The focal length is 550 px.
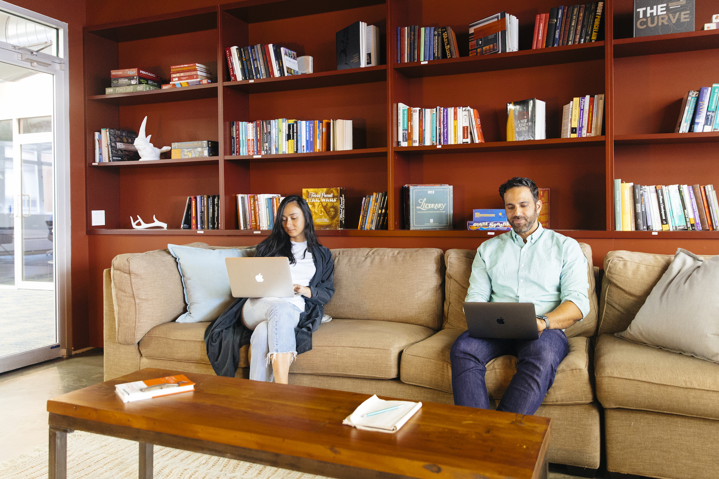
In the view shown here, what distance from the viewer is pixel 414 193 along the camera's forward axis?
3161 millimetres

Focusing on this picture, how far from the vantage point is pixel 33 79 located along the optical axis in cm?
358

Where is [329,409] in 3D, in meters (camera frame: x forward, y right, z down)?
(1.50, -0.08, 0.46)

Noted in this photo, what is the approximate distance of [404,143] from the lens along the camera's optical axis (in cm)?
318

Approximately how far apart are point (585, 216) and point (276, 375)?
6.35 feet

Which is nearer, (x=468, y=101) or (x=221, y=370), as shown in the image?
(x=221, y=370)

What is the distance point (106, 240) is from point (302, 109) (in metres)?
1.69

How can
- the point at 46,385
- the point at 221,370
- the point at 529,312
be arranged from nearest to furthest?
the point at 529,312
the point at 221,370
the point at 46,385

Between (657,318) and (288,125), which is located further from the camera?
(288,125)

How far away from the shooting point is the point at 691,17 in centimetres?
266

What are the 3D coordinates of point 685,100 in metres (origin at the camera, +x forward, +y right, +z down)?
(2.72, 1.60, -0.68)

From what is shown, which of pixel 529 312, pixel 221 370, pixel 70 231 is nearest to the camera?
pixel 529 312

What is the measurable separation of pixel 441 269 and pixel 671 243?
111 cm

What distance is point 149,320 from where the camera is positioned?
8.86 ft

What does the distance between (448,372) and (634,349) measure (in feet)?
2.33

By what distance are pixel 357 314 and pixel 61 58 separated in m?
2.75

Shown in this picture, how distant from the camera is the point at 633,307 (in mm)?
2391

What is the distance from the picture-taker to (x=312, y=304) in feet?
8.67

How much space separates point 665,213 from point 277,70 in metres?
2.34

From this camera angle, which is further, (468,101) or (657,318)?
(468,101)

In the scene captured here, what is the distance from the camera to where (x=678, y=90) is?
291cm

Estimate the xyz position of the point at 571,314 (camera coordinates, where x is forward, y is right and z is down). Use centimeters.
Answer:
(220, 84, 30)

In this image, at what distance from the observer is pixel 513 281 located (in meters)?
2.37
